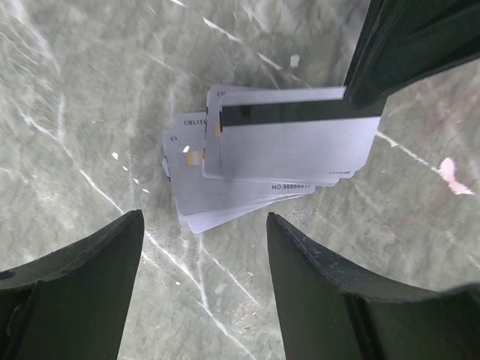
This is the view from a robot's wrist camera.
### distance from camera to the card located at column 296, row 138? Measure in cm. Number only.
18.4

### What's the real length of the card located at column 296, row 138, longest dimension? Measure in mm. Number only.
87

